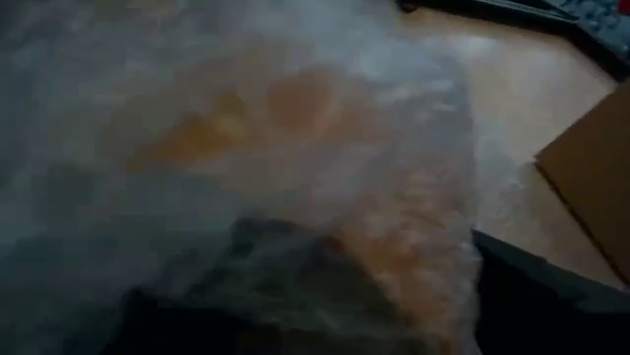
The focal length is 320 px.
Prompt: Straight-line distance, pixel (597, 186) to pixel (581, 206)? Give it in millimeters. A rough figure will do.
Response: 15

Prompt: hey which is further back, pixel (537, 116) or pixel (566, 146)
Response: pixel (537, 116)

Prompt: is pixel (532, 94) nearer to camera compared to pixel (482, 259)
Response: No

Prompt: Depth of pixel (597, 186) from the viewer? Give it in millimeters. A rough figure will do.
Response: 186

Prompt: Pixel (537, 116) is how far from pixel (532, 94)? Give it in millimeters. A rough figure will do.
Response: 37

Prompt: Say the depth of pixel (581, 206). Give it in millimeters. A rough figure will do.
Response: 195

